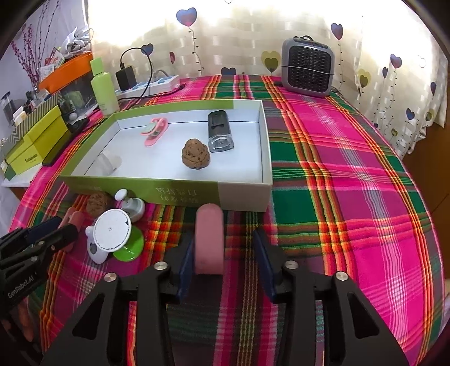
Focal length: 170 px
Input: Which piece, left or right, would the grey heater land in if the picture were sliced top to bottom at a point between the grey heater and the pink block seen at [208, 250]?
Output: right
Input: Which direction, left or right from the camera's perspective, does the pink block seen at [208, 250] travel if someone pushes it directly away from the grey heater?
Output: left
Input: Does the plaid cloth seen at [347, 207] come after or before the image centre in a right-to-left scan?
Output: before
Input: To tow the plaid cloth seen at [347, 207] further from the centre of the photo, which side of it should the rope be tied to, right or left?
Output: right
